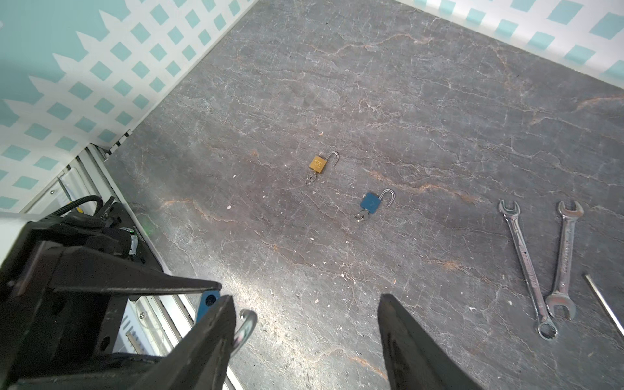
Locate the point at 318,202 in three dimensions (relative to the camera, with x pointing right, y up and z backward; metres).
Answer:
(0.021, -0.026, -0.384)

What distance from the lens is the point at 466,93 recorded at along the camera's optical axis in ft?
1.27

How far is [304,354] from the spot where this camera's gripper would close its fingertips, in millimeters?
290

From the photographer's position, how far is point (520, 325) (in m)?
0.28

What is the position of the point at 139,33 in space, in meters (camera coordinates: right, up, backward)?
(-0.390, 0.333, -0.507)

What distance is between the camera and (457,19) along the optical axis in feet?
1.49

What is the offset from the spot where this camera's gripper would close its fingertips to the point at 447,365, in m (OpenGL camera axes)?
(0.039, 0.005, 0.036)

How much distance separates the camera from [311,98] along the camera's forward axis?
1.490 feet

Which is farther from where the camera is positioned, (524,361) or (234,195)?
(234,195)

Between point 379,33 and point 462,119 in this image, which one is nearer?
point 462,119

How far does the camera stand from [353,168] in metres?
0.39

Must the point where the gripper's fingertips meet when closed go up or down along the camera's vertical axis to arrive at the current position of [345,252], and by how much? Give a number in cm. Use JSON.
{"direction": "down", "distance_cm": 4.8}

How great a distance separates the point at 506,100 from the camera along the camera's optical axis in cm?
36.7

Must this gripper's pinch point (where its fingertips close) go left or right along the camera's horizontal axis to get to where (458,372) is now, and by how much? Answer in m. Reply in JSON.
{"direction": "right", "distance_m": 0.041}

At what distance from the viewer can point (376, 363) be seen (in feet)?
0.98

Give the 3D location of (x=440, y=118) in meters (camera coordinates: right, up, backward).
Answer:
(0.235, 0.112, -0.383)

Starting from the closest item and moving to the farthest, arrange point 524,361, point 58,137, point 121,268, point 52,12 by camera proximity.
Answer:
point 121,268, point 524,361, point 52,12, point 58,137

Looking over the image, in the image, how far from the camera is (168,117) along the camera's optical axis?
526 mm

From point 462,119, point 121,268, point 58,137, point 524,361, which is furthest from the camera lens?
point 58,137

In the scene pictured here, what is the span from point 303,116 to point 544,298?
44.5 cm

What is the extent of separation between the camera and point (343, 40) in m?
0.48

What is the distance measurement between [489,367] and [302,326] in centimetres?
24.4

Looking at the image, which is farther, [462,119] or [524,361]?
[462,119]

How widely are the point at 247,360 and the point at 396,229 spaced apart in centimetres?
29.8

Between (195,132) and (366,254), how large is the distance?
43.3 cm

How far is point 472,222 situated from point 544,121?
0.20 metres

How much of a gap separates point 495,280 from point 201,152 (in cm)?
55.1
